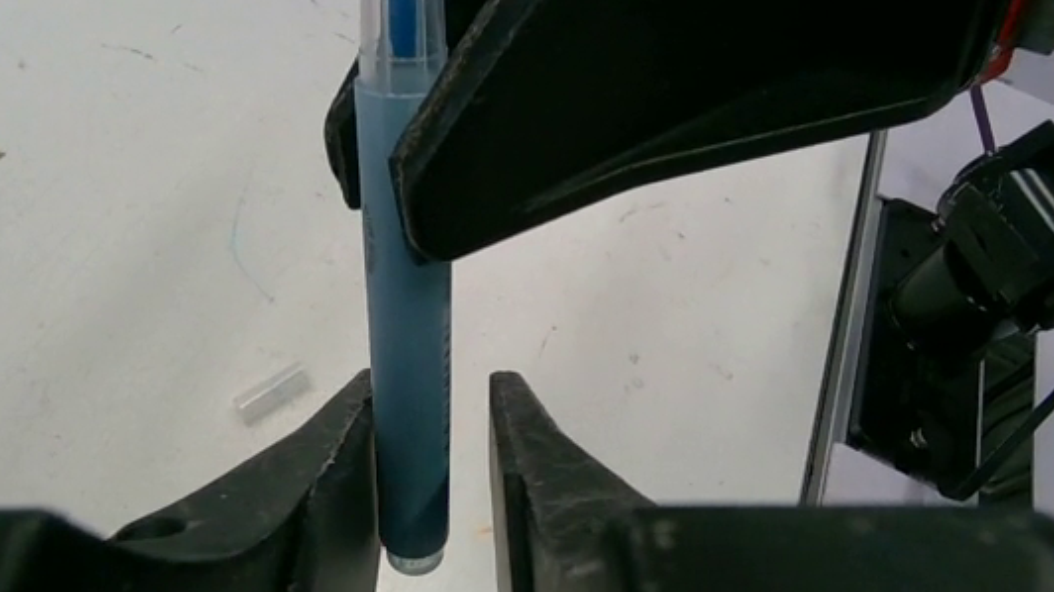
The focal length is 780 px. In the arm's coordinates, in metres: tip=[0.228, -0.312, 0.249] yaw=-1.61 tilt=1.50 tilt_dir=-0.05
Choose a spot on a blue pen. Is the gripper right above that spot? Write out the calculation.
Blue pen: pixel (405, 24)
Going straight down, the gripper lands at: (438, 387)
Gap right in the picture ≈ -0.015 m
Gap up in the picture ≈ -0.003 m
Picture right, in the arm's axes = (cos(yaw), sin(yaw)) = (cos(-1.61), sin(-1.61)) = (-0.039, -0.999)
Picture up, in the arm's axes = (-sin(yaw), cos(yaw)) = (0.999, -0.039)
Move = gap right × picture right + gap up × picture up = -0.015 × (-0.039, -0.999) + (-0.003) × (0.999, -0.039) = (-0.002, 0.015) m
Goal = tip + move = (0.228, -0.312) + (-0.002, 0.015) = (0.226, -0.297) m
Length of the move = √((-0.002)² + 0.015²) = 0.015 m
Lined up (within 0.02 m)? 0.015 < 0.02, so yes
